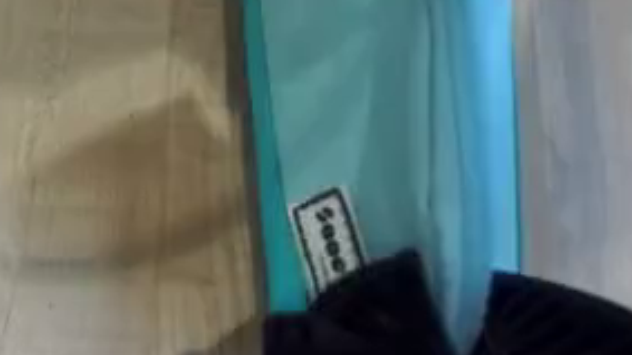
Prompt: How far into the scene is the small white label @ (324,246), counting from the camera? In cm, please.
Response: Roughly 20.6 centimetres.

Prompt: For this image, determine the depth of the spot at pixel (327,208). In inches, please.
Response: The depth is 8.2 inches.

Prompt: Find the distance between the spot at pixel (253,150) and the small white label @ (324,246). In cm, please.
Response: I'd say 7.8 centimetres.

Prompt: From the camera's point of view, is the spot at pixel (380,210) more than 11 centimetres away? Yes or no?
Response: yes

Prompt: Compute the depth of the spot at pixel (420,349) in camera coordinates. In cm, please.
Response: Close to 15.8 centimetres.

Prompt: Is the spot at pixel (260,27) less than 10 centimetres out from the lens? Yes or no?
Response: no

